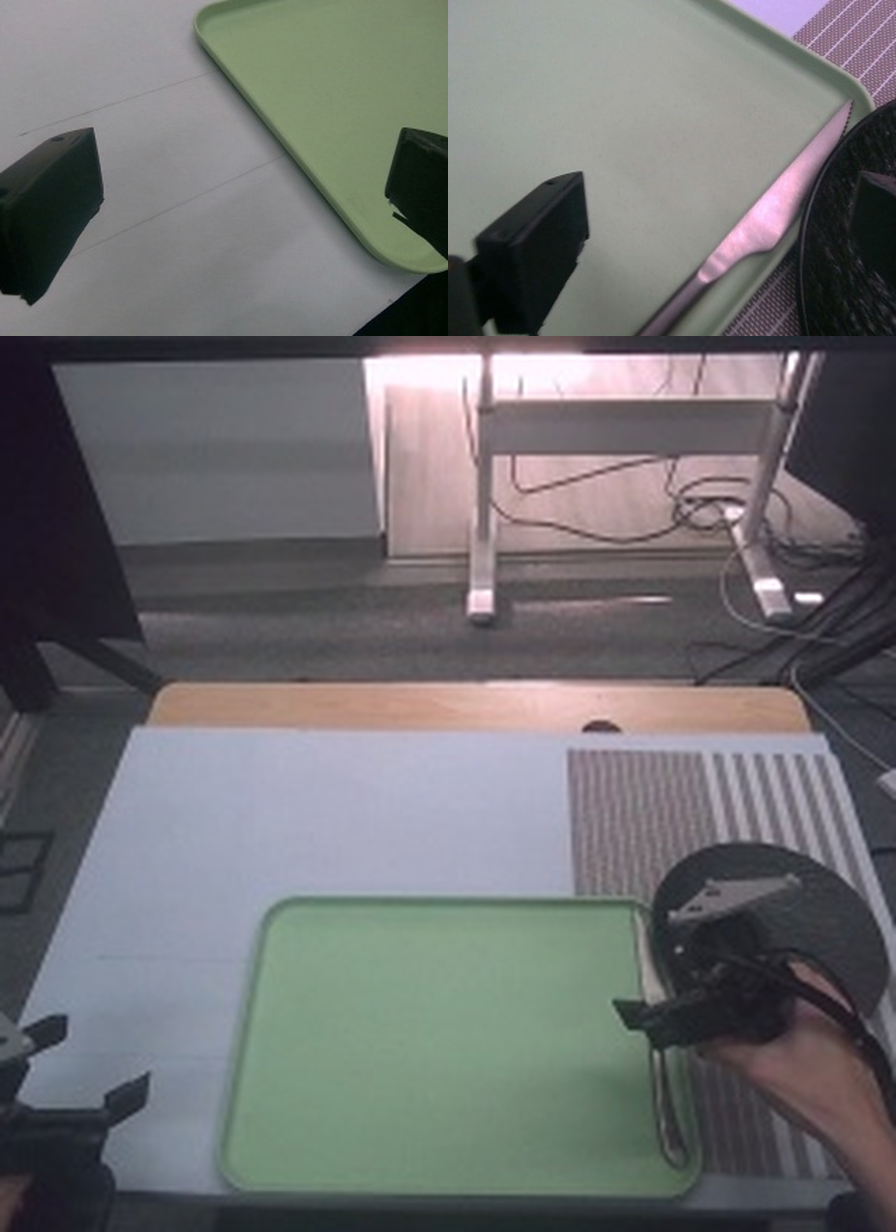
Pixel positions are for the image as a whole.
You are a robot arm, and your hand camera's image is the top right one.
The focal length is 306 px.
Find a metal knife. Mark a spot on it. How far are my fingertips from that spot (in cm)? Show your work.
Where the fingertips would meet: pixel (713, 185), depth ≈ 11.2 cm
Metal knife: pixel (774, 210), depth ≈ 15.6 cm
Forward = object depth − fingertip depth = 15.6 − 11.2 = 4.4 cm
Right of the fingertips ≈ 3.5 cm
Down from the fingertips ≈ 1.6 cm
Distance = √(forward² + right² + down²) = √(4.4² + 3.5² + 1.6²) = 5.8 cm
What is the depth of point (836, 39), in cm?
19.1
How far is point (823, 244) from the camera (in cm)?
13.2
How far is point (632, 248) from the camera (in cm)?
15.8
